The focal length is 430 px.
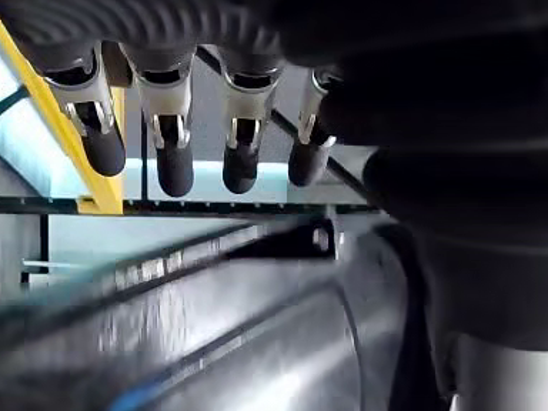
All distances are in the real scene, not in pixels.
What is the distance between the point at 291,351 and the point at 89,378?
0.239 ft

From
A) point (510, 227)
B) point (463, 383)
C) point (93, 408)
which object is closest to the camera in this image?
point (510, 227)

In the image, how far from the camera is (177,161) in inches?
6.98

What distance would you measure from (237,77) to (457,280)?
0.09 meters

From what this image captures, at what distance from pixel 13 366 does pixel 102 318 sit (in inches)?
1.03

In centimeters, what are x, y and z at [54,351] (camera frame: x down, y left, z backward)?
(4.3, 6.4, -12.2)

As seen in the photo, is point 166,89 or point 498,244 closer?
point 498,244

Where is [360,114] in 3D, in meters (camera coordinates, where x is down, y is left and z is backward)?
(-0.014, -0.014, -0.071)

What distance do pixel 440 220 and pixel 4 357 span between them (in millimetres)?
119

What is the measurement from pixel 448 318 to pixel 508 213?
30 millimetres

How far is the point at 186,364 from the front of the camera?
137 millimetres

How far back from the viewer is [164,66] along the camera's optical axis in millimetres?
127

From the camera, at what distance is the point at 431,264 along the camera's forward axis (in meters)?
0.08

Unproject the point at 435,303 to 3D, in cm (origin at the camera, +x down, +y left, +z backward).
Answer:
(2.0, -3.3, -8.7)

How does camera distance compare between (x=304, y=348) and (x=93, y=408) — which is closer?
(x=93, y=408)

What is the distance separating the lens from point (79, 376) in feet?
0.41

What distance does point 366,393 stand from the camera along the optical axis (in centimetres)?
17.5

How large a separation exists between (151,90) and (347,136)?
3.52 inches

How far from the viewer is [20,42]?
3.73 inches

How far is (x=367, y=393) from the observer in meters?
0.18

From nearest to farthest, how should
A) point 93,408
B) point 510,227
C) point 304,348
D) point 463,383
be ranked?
point 510,227
point 463,383
point 93,408
point 304,348

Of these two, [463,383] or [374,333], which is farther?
[374,333]

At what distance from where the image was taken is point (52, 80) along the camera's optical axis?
0.394 ft
